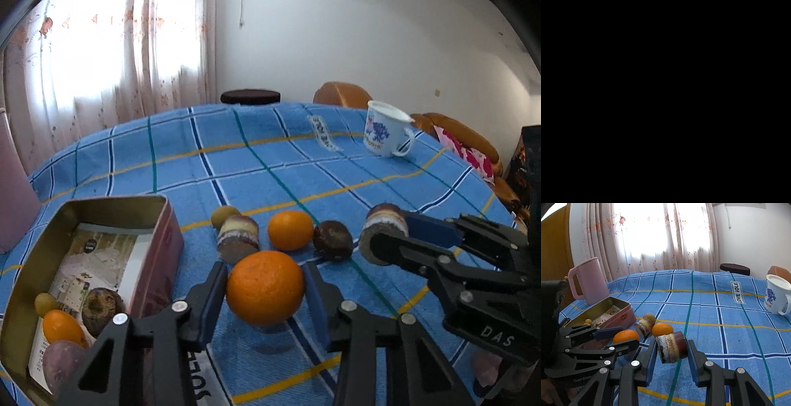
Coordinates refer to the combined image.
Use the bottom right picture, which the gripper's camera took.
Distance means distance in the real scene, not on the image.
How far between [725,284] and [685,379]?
312mm

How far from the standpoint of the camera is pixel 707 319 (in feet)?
0.753

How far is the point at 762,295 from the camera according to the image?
0.846 ft

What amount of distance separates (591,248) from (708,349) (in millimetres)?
1165

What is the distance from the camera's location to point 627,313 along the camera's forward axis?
0.794ft

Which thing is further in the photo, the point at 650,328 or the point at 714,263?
the point at 714,263

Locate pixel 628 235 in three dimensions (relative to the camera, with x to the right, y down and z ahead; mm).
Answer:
(-409, -752, 932)

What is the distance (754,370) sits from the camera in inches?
3.84

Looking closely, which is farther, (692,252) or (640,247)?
(692,252)

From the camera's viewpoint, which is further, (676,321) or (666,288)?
(666,288)

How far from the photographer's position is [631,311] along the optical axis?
251mm

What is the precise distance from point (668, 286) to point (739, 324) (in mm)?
271

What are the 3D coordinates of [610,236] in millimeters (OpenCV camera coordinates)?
(-567, -709, 837)

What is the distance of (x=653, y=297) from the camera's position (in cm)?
37.4

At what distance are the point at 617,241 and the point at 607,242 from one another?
0.373 ft

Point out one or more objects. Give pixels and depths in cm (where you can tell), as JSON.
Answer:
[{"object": "white mug", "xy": [777, 295]}, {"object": "pink jug", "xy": [588, 281], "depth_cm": 40.2}, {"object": "dark stool", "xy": [734, 269], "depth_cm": 153.9}]

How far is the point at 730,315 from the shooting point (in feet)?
0.739

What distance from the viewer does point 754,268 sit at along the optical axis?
1584 mm
